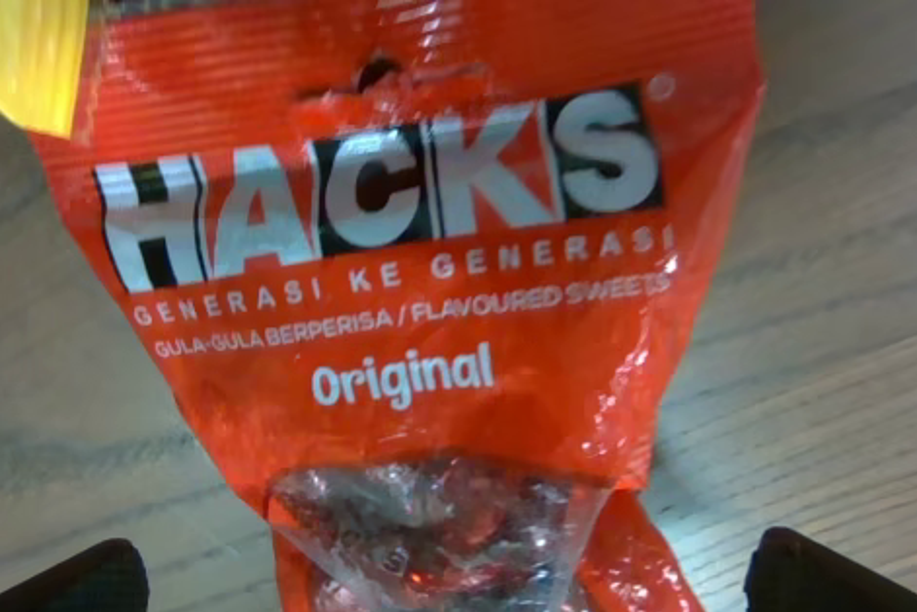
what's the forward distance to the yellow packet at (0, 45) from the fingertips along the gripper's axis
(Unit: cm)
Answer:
1.5 cm
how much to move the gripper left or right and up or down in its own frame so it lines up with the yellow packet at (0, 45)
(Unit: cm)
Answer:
left 5.5 cm / up 7.3 cm
